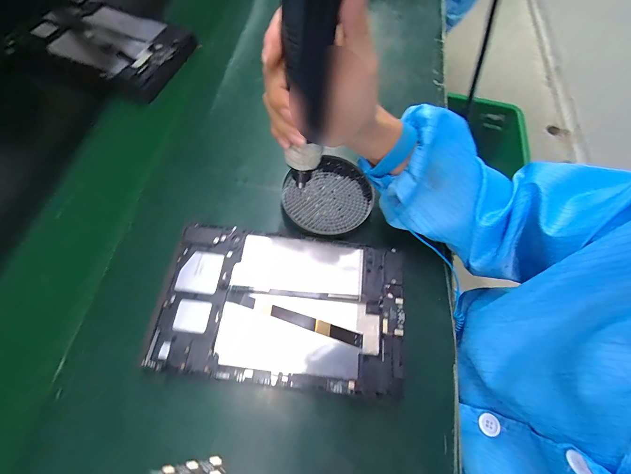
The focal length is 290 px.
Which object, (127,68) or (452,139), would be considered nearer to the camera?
(452,139)

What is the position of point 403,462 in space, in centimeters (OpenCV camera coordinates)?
(8.3, 21.3, 27.6)

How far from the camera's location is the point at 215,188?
385 millimetres

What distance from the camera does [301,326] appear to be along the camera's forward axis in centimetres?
29.0

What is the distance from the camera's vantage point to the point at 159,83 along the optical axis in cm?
42.3

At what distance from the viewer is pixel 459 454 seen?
27.7 centimetres

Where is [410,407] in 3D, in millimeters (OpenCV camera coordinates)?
(99, 179, 306)

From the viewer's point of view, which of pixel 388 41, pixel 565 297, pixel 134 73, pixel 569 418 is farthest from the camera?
pixel 388 41

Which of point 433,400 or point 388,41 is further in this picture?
point 388,41

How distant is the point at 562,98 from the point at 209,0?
4.234ft

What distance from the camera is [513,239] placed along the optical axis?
0.30m

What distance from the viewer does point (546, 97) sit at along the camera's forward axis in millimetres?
1121

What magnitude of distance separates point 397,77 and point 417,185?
28.5 cm

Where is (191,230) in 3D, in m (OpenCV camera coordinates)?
(-0.134, -0.007, 0.318)

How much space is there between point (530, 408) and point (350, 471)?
16.5cm

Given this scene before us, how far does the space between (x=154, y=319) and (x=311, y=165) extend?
8.26 inches

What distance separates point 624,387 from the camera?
182 millimetres

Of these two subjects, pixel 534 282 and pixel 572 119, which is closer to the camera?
pixel 534 282

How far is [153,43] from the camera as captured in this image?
0.44m

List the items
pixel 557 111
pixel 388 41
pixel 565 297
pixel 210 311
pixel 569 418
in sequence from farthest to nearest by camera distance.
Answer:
pixel 557 111 → pixel 388 41 → pixel 210 311 → pixel 565 297 → pixel 569 418

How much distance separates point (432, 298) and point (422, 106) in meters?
0.22

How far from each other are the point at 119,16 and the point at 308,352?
0.60 m

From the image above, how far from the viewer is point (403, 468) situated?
27.4cm
